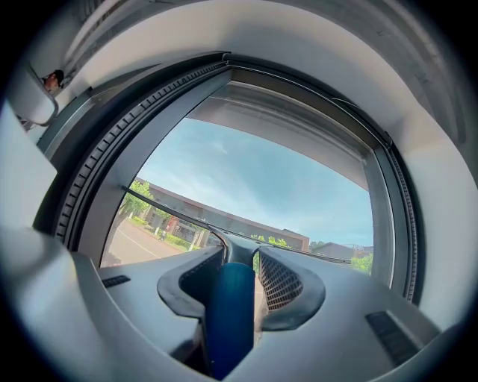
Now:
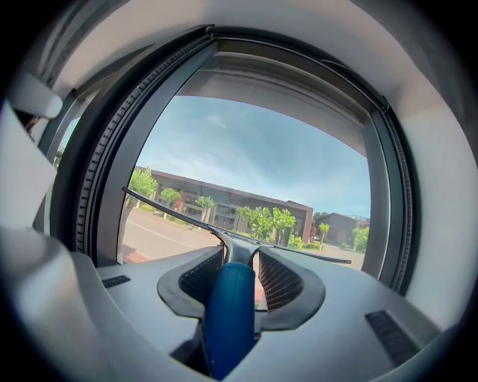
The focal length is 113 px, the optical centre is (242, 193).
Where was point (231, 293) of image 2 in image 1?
on the gripper
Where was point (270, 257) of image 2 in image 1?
on the gripper
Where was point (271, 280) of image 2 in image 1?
on the gripper
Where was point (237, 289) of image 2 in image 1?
on the gripper
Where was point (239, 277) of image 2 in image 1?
on the gripper
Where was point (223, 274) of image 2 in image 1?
on the gripper
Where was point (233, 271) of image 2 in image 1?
on the gripper
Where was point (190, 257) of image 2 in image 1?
on the gripper
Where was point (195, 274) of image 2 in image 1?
on the gripper
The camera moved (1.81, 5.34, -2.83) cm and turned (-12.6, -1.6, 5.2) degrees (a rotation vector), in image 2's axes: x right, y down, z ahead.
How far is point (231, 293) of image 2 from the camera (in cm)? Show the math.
In image 1: it moves with the camera, so can't triangulate
Depth ≈ 6.1 cm
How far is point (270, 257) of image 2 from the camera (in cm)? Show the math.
In image 1: it moves with the camera, so can't triangulate
Depth ≈ 8.2 cm
